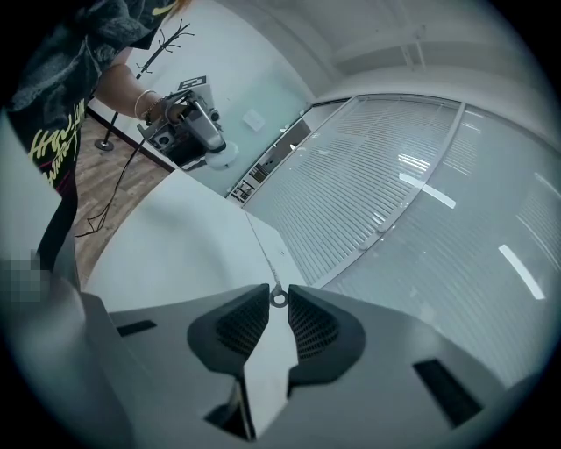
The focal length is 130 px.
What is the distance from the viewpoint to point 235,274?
0.924 ft

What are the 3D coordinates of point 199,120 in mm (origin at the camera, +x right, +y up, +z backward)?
(-117, 145, -144)

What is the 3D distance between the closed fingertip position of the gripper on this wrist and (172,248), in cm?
21.7

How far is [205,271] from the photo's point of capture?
0.747 feet

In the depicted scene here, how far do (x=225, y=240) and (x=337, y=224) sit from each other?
490mm

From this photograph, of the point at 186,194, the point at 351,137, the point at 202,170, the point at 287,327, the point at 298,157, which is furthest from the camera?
the point at 202,170

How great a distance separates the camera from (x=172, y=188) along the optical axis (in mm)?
309

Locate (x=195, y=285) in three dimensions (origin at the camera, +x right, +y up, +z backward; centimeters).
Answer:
(-14.6, -10.9, -19.0)

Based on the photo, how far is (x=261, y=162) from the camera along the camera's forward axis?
1.991m

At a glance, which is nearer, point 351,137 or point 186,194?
point 186,194

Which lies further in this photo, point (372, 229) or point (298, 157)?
point (298, 157)

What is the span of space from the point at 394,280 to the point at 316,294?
0.461 meters

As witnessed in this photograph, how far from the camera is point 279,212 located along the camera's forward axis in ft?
2.949

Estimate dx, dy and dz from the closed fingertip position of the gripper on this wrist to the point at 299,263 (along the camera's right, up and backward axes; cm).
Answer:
(9.4, -14.9, -51.4)

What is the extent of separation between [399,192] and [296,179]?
2.165 ft

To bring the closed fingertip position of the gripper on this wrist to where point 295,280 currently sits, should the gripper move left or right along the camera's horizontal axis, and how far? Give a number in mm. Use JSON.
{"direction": "right", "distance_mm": 62}

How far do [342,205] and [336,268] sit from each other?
31.2 centimetres

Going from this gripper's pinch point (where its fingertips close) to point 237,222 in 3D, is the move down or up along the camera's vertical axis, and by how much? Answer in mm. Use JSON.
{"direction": "up", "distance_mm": 51}

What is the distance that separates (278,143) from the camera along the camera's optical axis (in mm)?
1909

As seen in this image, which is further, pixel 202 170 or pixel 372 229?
pixel 202 170

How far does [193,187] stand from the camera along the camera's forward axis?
1.318 feet

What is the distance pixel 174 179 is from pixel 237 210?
269mm

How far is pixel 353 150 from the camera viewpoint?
2.404 feet

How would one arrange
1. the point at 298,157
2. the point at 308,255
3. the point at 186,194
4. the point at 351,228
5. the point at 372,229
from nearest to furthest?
the point at 186,194 → the point at 372,229 → the point at 351,228 → the point at 308,255 → the point at 298,157

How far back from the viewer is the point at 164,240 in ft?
0.648

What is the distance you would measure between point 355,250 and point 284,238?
39.6 cm

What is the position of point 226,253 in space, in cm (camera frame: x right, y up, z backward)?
(-13.7, -8.0, -31.2)
